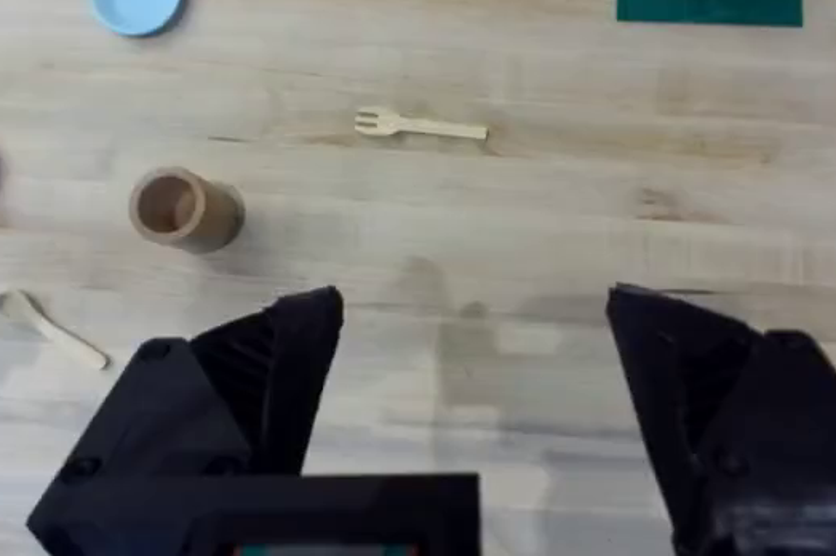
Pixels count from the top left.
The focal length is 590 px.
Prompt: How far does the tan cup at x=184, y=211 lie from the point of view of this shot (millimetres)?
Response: I'd say 468 mm.

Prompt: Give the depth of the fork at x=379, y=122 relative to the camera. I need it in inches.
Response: 19.6 in.

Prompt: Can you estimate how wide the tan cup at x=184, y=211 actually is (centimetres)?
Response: 5.4 cm wide.

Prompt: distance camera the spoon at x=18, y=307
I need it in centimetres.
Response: Roughly 48.3 cm from the viewpoint.

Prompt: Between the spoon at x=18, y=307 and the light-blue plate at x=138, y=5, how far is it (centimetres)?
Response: I get 27.7 cm.

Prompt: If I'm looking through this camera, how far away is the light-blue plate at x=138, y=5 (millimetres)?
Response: 511 mm.

